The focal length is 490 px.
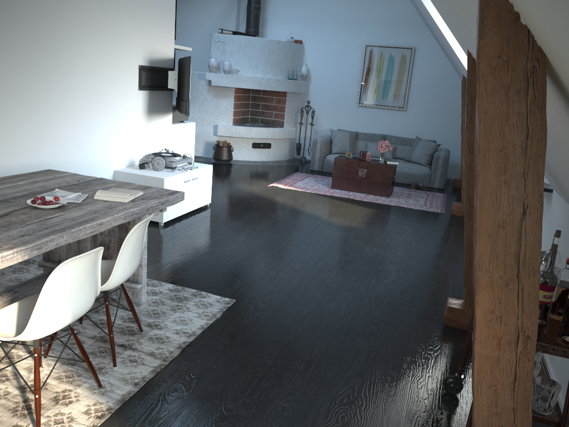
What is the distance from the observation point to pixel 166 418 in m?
2.29

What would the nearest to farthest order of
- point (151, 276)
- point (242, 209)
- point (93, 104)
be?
1. point (151, 276)
2. point (93, 104)
3. point (242, 209)

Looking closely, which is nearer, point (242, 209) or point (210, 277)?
point (210, 277)

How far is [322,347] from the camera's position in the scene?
3.04m

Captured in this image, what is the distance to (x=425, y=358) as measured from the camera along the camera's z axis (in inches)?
119

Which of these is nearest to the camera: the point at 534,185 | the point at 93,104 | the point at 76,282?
the point at 534,185

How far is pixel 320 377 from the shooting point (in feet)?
8.93

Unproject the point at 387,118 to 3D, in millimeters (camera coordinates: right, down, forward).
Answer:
(2053, -1887, 9815)

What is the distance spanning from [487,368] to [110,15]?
4669 mm

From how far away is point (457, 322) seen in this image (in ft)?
11.3

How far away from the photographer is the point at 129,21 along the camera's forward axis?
5004 millimetres

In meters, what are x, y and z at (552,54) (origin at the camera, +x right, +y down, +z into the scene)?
(0.58, -0.34, 1.06)

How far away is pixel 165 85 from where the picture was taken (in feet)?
18.9

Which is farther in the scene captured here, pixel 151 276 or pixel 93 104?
pixel 93 104

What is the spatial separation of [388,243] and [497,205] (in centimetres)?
407

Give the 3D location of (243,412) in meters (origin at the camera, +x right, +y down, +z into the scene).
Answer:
(-0.20, 0.96, 2.38)

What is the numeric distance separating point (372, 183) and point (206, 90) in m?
3.92

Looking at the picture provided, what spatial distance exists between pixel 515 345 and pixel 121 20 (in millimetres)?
4794

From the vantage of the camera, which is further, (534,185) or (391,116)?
(391,116)

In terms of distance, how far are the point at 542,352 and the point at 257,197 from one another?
520 cm

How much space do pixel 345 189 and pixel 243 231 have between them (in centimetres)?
288

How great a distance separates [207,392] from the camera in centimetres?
250

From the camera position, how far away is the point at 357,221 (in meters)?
6.00
